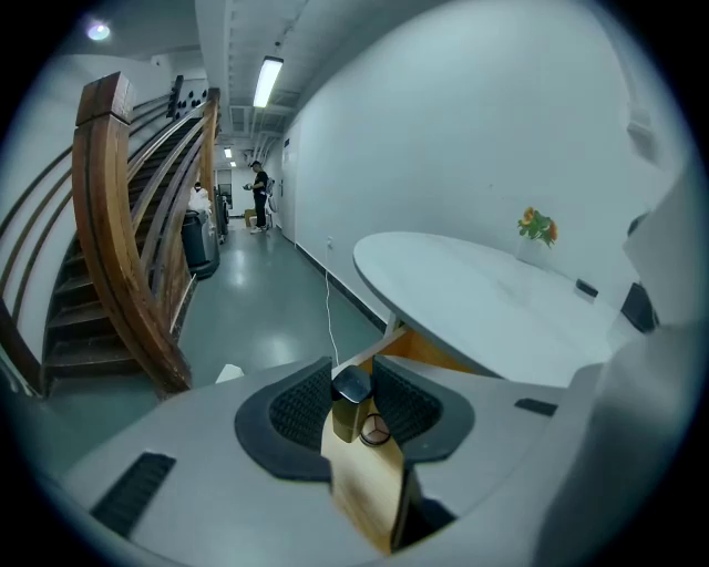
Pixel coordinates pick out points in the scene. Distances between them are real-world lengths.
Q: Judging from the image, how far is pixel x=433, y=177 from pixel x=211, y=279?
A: Around 2068 mm
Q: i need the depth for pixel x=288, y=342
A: Around 970 mm
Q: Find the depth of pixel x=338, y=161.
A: Around 1211 mm
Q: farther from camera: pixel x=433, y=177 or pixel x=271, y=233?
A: Pixel x=271, y=233
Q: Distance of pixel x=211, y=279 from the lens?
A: Around 1448 mm
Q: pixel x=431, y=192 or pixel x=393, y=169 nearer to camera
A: Pixel x=431, y=192
